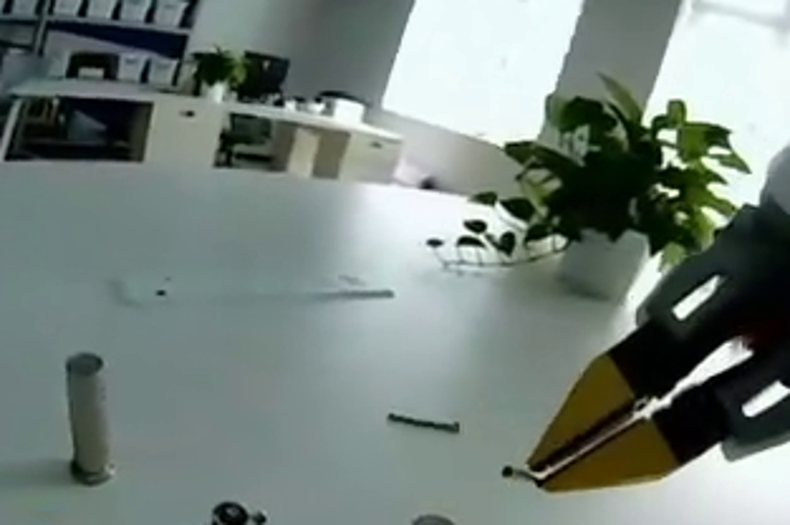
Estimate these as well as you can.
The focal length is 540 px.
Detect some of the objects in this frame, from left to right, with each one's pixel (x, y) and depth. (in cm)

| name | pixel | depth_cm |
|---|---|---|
| computer monitor | [82, 64] | 333.4 |
| metal cylinder | [89, 460] | 21.5 |
| white cabinet | [170, 129] | 231.2 |
| green potted plant | [218, 71] | 266.9 |
| computer monitor | [266, 76] | 316.8 |
| white cabinet | [372, 160] | 315.9 |
| green potted plant | [614, 185] | 74.9 |

